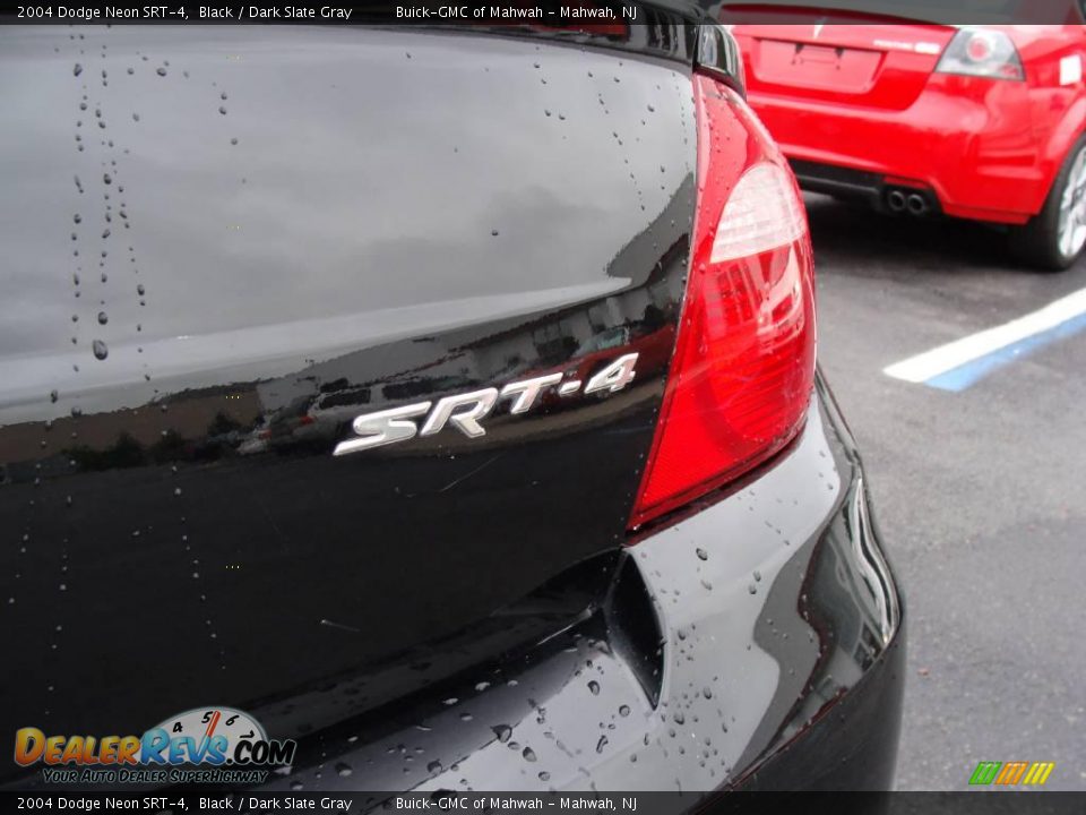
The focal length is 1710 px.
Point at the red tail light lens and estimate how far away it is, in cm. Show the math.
Position in the image: (735, 312)
Edge pixels: (715, 486), (749, 109)
Span in pixels = √((749 - 715)² + (486 - 109)²) = 379 px
True span ≈ 29.8 cm
Depth = focal length × true span / span in pixels = 1710 × 29.8 / 379 = 134.5 cm
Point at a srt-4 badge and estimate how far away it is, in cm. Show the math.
Position in the image: (475, 408)
Edge pixels: (337, 444), (636, 362)
Span in pixels = √((636 - 337)² + (444 - 362)²) = 310 px
True span ≈ 21.5 cm
Depth = focal length × true span / span in pixels = 1710 × 21.5 / 310 = 118.6 cm
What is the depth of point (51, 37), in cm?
115.5
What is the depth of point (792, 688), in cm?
129.3
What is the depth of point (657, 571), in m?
1.28
